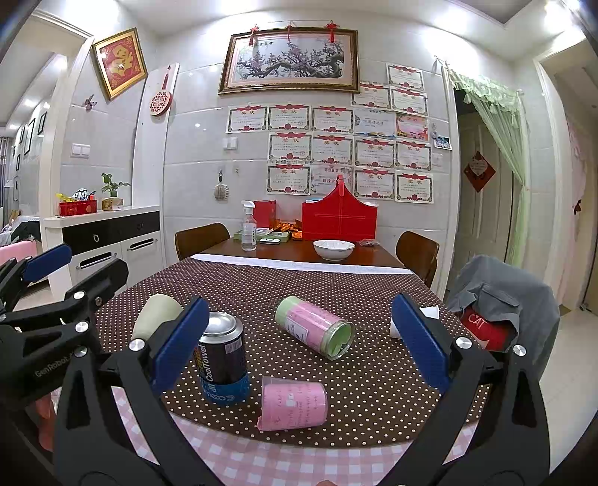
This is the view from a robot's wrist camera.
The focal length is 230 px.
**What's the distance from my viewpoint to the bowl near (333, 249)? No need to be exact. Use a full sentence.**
The bowl near (333, 249) has a depth from the camera of 0.9 m.

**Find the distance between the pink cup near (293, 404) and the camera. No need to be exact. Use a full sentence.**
The pink cup near (293, 404) lies at roughly 0.2 m from the camera.

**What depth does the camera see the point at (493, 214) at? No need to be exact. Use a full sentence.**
Judging by eye, the point at (493, 214) is 1.7 m from the camera.

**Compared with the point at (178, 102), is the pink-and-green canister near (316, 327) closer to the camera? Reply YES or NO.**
YES

